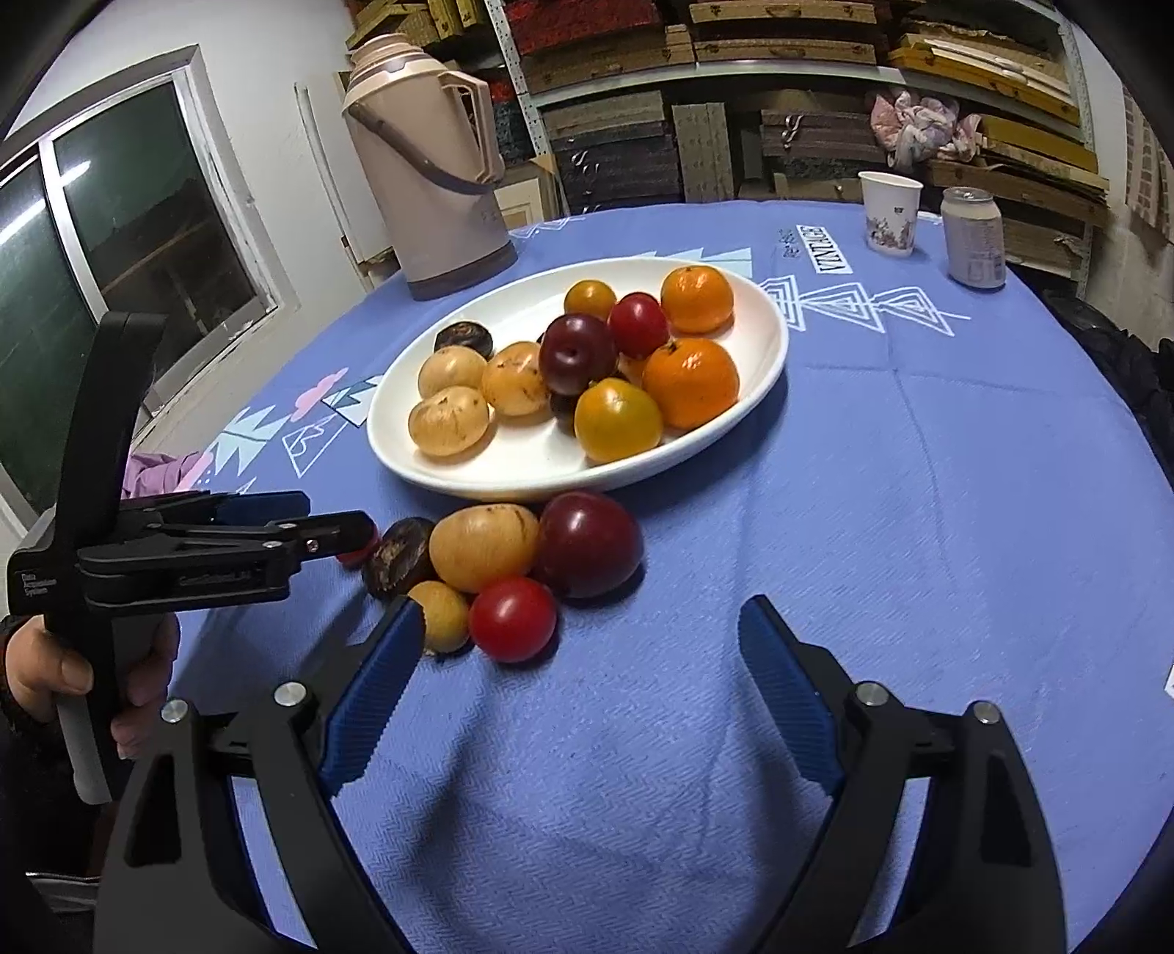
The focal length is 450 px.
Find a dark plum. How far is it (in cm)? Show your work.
Pixel: (591, 544)
Edge pixels: (581, 600), (598, 494)
Span in pixels = sqrt((598 - 581)^2 + (600 - 494)^2) = 107 px
Actual span ≈ 3.9 cm
Distance from the camera = focal length * actual span / span in pixels = 450 * 3.9 / 107 = 16.4 cm
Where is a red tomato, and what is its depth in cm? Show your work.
Pixel: (512, 618)
Edge pixels: (482, 590), (545, 647)
Span in pixels = sqrt((545 - 482)^2 + (647 - 590)^2) = 85 px
Actual span ≈ 3.0 cm
Distance from the camera = focal length * actual span / span in pixels = 450 * 3.0 / 85 = 15.9 cm
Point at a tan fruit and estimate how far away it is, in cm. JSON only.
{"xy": [485, 547], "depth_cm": 15.8}
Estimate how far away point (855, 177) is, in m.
0.898
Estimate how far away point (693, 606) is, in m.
0.158
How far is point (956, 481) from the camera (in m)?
0.155
